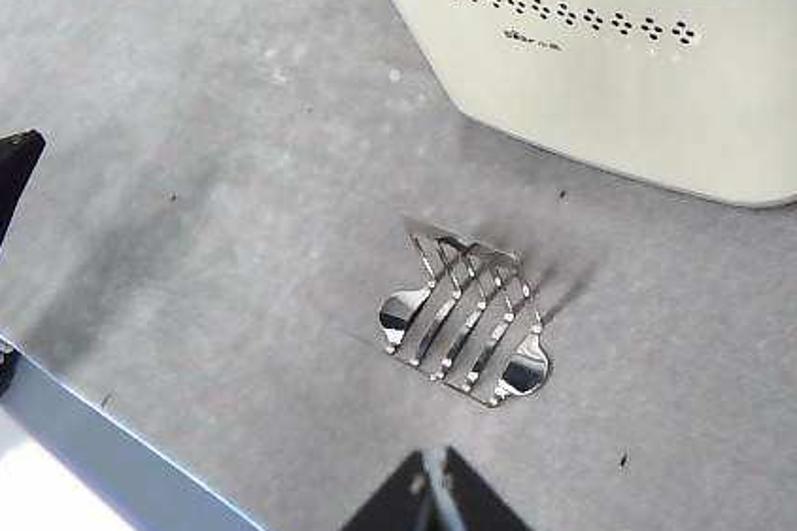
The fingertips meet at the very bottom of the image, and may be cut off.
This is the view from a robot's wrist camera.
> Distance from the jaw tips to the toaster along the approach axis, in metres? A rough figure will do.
0.25m.
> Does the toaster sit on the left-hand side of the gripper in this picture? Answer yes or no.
No.
